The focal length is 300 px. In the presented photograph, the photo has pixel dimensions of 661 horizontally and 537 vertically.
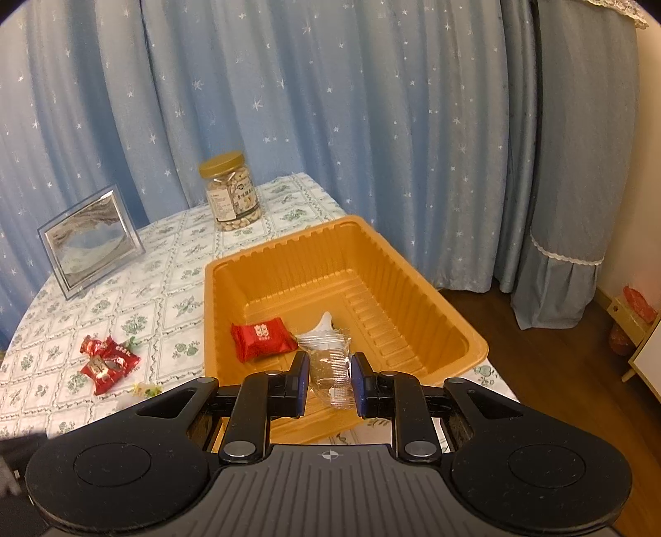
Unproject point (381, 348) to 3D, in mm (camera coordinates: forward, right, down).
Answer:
(310, 53, 63)

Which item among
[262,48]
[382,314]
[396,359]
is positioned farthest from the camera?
[262,48]

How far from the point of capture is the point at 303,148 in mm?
803

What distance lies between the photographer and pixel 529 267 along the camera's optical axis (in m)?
1.10

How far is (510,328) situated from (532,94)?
97.5 centimetres

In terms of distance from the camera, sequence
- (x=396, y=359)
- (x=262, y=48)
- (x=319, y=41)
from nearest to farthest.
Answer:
(x=396, y=359), (x=262, y=48), (x=319, y=41)

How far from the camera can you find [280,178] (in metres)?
0.79

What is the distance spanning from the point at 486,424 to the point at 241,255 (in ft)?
1.18

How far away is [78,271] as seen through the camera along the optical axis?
1.630 feet

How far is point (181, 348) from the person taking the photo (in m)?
0.35

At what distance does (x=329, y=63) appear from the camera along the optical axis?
71.4 centimetres

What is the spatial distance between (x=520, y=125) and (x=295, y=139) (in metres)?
0.83

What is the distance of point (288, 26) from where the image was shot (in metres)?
0.61

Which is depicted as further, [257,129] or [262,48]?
[257,129]

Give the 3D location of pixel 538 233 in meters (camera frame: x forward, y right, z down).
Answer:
(1.000, 0.822, -0.209)

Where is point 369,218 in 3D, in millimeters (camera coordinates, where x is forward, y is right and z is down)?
(1055, 141, -237)

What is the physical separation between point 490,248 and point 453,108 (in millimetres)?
613

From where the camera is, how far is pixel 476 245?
1.23 meters

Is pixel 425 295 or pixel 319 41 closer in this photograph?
pixel 425 295

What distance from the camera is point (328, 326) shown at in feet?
1.04

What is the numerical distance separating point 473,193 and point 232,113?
3.027 feet

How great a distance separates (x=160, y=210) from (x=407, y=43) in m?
0.86

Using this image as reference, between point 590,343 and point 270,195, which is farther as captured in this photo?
point 590,343
